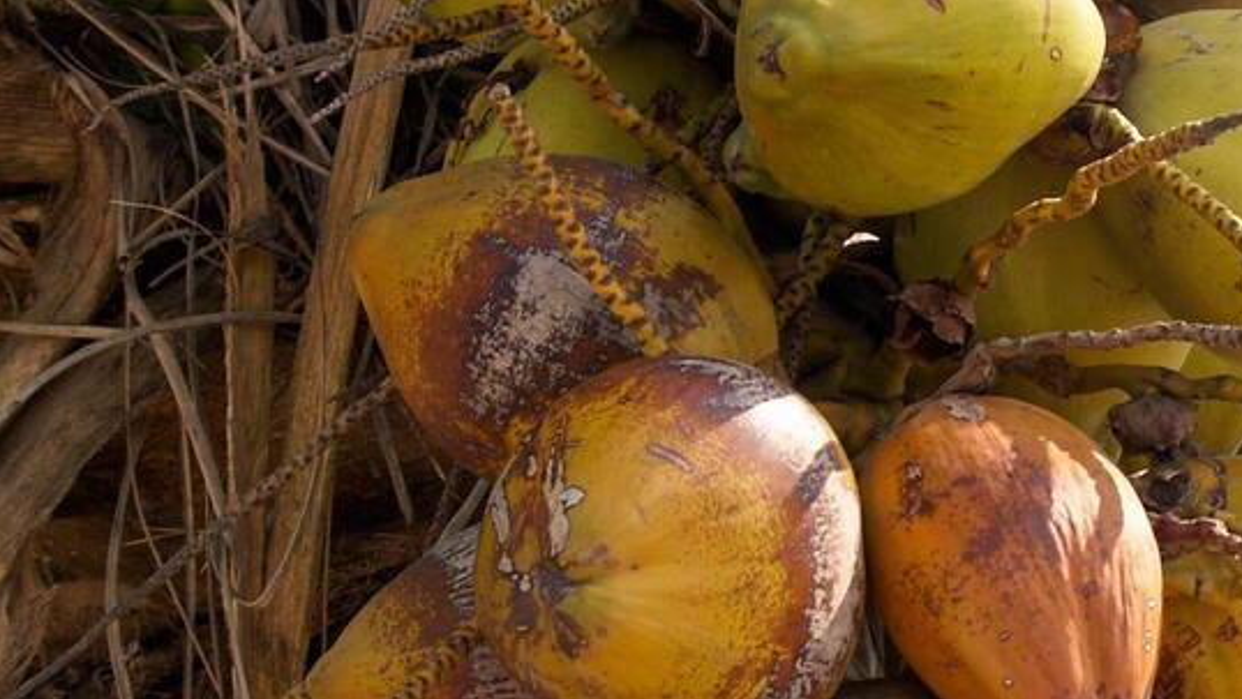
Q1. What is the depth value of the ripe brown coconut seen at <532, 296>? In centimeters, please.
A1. approx. 158.7 centimeters

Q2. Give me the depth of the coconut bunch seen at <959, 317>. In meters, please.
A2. approx. 1.678 meters

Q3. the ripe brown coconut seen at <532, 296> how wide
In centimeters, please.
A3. approx. 18.4 centimeters

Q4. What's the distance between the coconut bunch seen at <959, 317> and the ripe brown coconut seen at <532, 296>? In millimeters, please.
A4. approx. 213 millimeters

